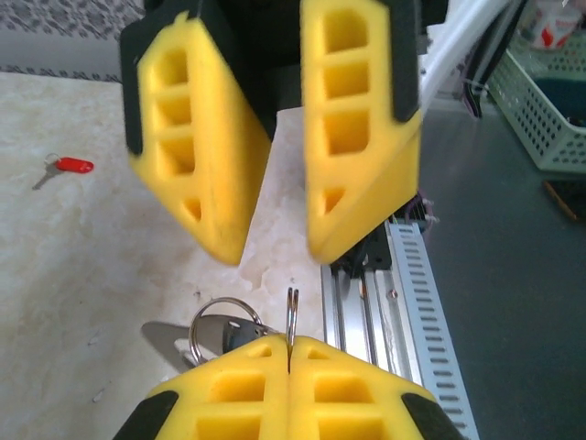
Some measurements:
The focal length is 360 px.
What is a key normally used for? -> Opening and closing locks
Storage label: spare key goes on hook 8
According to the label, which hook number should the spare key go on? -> Hook 8
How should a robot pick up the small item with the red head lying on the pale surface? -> Grip it gently by its red head
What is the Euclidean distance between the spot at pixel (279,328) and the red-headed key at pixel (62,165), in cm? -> 35.1 centimetres.
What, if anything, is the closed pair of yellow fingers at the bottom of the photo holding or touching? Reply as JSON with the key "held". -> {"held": "metal ring"}
